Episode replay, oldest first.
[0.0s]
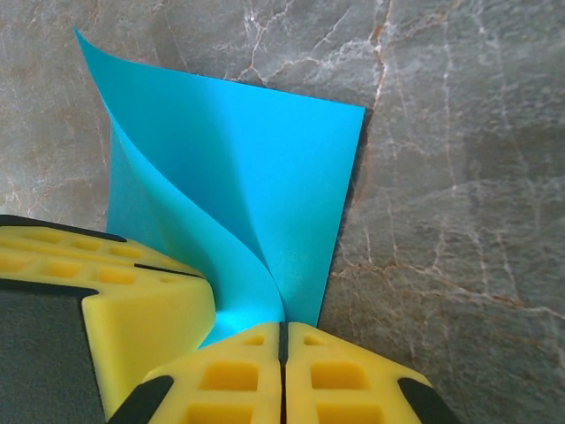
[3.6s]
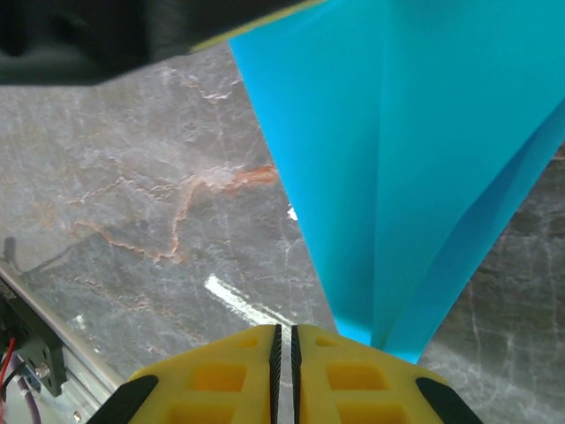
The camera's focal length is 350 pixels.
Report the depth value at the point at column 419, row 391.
Approx. 59 mm
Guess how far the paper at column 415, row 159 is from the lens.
Approx. 85 mm
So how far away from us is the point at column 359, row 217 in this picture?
Approx. 99 mm
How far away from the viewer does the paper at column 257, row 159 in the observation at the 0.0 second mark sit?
Approx. 87 mm
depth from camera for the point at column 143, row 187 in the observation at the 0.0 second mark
Approx. 113 mm
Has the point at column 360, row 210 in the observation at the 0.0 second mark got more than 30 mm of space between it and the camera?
Yes
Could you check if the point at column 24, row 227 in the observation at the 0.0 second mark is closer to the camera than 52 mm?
No
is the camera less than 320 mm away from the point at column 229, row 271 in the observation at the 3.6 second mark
Yes
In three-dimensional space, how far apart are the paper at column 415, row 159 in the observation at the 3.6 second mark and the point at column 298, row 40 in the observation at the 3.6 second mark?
Approx. 46 mm
